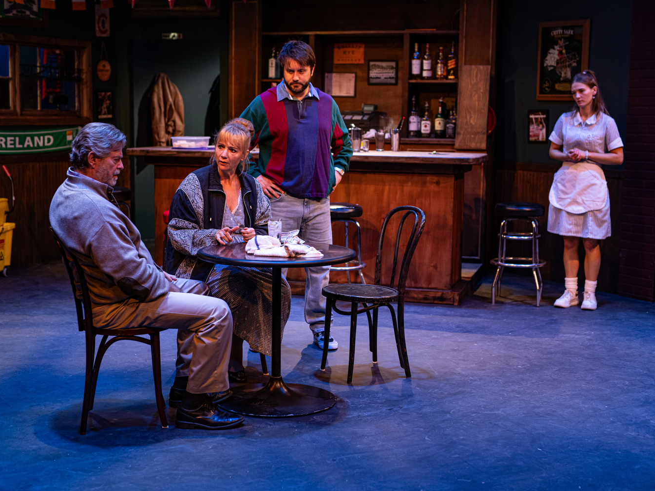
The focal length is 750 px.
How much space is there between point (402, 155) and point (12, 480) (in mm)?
3674

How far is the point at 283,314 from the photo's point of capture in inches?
143

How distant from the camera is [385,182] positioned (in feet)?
18.5

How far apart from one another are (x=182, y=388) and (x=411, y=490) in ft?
4.18

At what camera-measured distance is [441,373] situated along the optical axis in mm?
4016

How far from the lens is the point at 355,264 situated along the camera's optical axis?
5.60 metres

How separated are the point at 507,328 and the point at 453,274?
2.68 ft

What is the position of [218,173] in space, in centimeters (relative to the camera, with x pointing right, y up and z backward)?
(-52, 34, -360)

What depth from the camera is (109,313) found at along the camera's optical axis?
3.03 m

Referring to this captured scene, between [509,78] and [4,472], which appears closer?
[4,472]

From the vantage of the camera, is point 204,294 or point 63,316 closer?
point 204,294

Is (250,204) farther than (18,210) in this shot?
No

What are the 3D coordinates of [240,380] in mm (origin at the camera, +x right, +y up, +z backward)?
(-436, -677, -3779)

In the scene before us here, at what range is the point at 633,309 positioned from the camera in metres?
5.64

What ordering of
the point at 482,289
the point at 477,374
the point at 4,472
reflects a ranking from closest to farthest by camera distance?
the point at 4,472
the point at 477,374
the point at 482,289

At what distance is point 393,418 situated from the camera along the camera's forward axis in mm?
3371

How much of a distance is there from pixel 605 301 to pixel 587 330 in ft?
3.31

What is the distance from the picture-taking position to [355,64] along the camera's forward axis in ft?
25.4

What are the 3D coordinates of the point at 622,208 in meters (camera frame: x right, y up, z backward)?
(2.37, 0.30, -6.07)

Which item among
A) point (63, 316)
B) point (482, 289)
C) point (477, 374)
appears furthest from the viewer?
point (482, 289)

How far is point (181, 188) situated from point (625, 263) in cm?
402

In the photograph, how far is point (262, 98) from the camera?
4277 mm

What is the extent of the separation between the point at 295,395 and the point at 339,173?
57.2 inches
